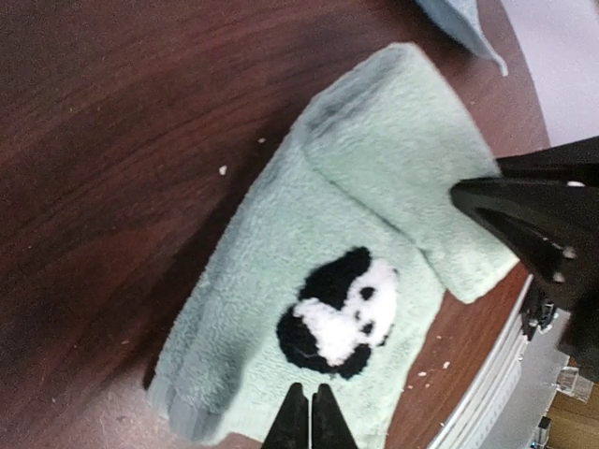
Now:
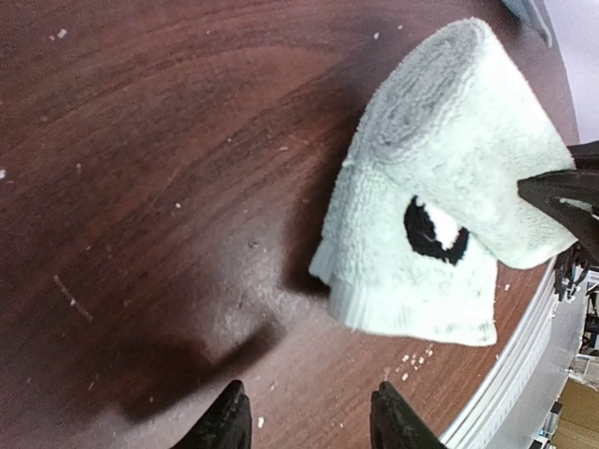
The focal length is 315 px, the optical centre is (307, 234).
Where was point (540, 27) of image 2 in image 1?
[489, 55]
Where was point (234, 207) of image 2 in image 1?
[95, 396]
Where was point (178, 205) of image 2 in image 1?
[53, 401]
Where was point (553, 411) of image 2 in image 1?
[541, 426]
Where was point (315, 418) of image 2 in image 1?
out of view
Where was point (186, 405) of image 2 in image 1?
out of view
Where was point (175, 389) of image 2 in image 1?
out of view
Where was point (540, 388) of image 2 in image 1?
[517, 418]
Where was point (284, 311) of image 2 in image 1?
out of view
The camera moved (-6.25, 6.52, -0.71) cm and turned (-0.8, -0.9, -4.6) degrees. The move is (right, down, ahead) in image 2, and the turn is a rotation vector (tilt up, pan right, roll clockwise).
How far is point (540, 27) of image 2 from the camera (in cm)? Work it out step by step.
Same point in image 1: (489, 55)
Lens distortion: too large to triangulate
Depth by eye ≈ 19.9 cm
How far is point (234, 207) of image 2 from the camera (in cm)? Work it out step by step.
Same point in image 1: (95, 396)
Lens distortion: too large to triangulate
Depth by eye ≈ 10.3 cm
